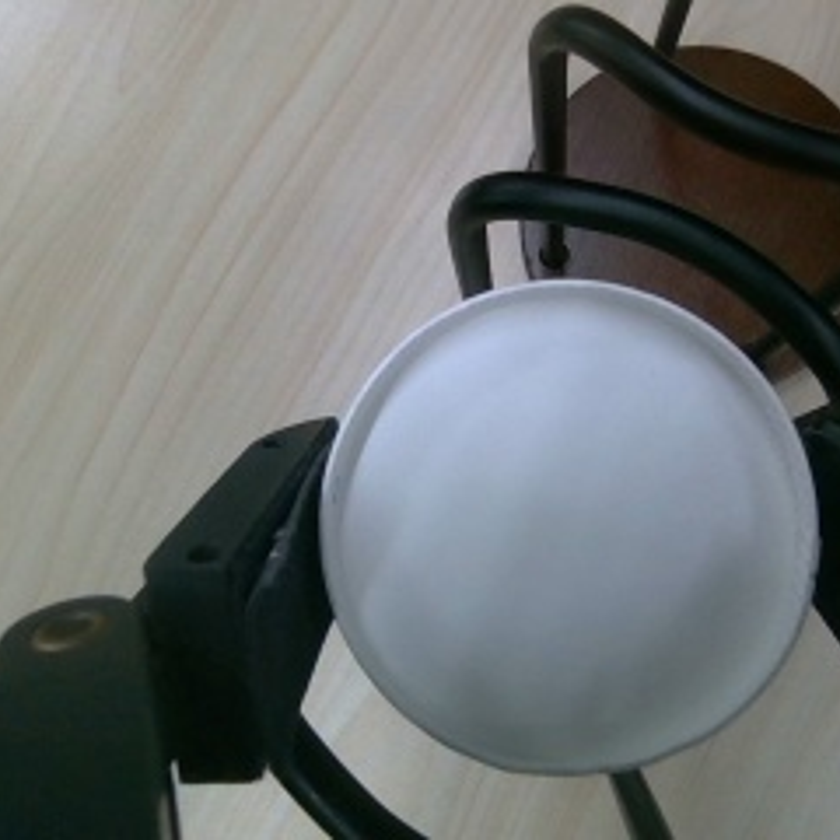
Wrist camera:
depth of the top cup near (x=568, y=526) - 8 centimeters
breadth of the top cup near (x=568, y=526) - 5 centimeters
